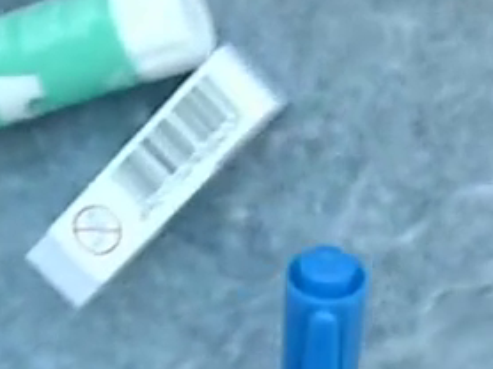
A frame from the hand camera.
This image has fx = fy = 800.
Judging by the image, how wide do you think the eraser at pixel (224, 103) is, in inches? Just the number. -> 0.6
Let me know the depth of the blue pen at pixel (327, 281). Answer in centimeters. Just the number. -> 10.9
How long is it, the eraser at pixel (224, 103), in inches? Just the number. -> 2.4
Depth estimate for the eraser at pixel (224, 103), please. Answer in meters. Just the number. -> 0.150
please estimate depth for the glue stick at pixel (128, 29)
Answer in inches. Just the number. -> 5.7
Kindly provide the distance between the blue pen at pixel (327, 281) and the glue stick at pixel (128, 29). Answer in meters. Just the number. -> 0.070
